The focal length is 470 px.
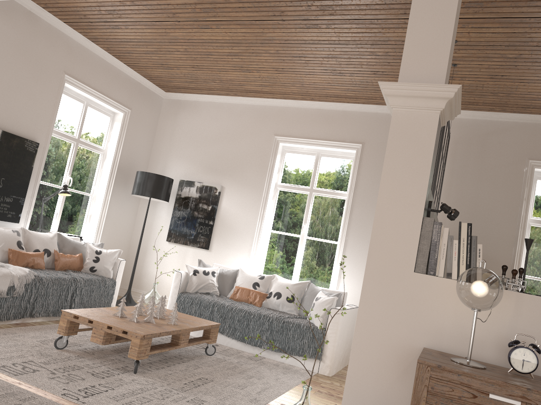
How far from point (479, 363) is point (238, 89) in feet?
16.6

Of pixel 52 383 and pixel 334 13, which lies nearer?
pixel 52 383

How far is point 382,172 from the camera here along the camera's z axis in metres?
2.37

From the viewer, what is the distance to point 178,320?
411 centimetres

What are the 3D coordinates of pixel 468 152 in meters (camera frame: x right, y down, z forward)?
(2.29, -0.58, 5.42)

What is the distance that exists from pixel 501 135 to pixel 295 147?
8.33ft

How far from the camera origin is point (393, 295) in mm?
2252

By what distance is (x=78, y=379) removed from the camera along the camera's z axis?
3.00 m

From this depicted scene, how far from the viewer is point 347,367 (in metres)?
5.01

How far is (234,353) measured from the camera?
4589 millimetres

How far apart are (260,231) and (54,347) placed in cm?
312

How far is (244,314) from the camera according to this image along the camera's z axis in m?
4.82

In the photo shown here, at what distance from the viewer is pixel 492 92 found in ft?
15.8

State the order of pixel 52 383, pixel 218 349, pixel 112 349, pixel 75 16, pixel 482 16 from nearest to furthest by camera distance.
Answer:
pixel 52 383 → pixel 482 16 → pixel 112 349 → pixel 218 349 → pixel 75 16

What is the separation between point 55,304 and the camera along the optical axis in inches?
175

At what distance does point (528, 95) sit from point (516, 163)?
829 mm

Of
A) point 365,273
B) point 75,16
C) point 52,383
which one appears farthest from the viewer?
point 75,16

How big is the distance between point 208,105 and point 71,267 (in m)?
3.06

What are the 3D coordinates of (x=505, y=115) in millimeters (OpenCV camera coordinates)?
(2654, -988, 5294)

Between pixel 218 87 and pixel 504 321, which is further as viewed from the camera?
pixel 218 87

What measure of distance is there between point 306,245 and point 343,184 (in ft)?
3.05

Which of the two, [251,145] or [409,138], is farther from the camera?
[251,145]

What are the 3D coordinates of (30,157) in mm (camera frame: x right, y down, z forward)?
(-2613, -492, 5098)
